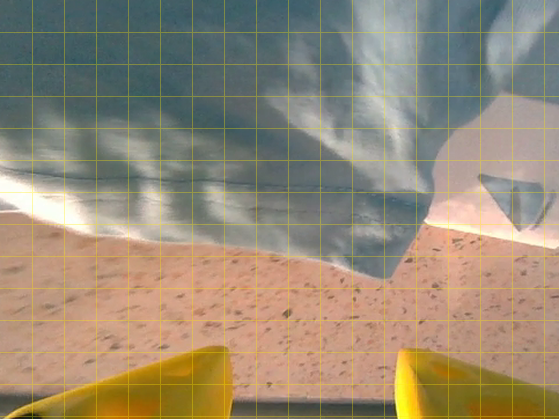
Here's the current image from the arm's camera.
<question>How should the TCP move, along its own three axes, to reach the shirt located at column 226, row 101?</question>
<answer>left 0.02 m, up 0.05 m and forward 0.03 m</answer>
